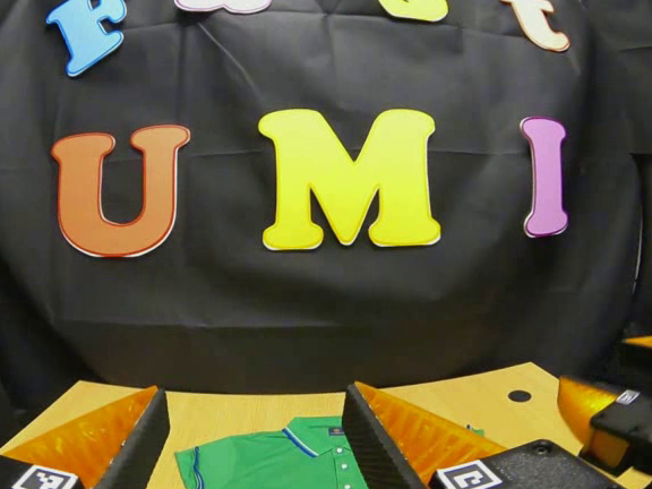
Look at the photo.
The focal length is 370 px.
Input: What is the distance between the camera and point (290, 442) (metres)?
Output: Around 0.508 metres
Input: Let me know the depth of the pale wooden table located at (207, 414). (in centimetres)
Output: Around 59.4 centimetres
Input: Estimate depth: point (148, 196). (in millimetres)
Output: Around 641 millimetres
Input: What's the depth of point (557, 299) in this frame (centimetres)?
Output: Around 72.2 centimetres
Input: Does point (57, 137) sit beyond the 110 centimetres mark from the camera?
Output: No
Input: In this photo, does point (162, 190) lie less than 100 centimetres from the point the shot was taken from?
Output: Yes
